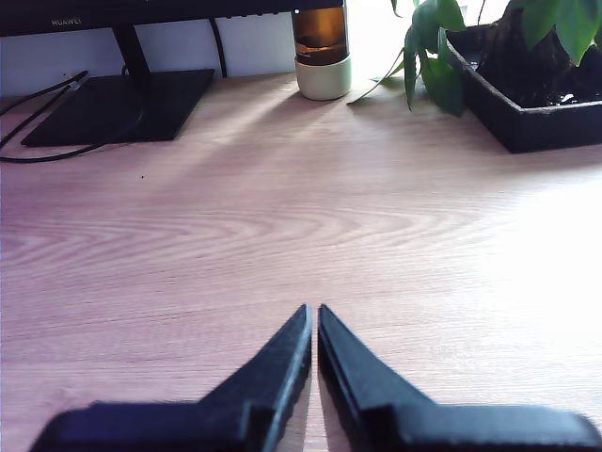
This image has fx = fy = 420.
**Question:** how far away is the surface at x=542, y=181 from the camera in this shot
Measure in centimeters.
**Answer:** 33.9 centimeters

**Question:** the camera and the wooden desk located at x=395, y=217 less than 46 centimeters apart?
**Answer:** yes

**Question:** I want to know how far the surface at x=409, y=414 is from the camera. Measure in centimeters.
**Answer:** 5.5 centimeters

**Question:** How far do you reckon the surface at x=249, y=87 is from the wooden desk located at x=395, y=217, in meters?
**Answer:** 0.310 meters

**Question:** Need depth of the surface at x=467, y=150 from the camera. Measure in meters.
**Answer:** 0.384 meters

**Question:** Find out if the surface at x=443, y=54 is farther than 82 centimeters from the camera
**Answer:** no

